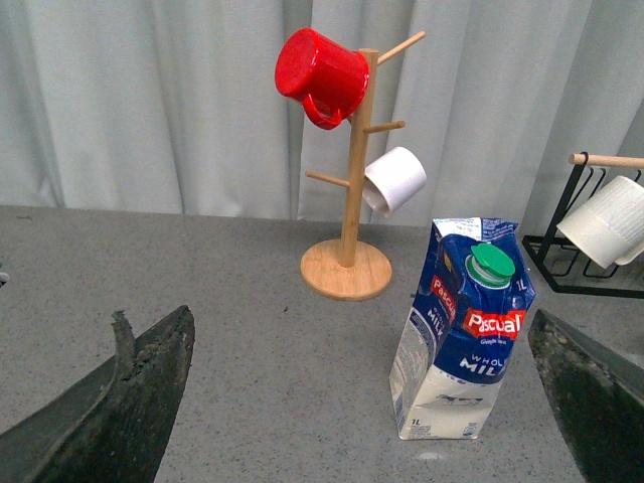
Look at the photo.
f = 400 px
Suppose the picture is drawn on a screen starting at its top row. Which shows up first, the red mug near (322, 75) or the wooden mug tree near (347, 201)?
the red mug
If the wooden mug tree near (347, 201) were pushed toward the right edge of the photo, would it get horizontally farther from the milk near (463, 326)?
no
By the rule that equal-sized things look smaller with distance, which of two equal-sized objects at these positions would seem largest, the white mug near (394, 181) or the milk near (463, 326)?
the milk
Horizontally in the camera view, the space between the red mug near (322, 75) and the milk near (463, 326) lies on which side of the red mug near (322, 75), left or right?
right
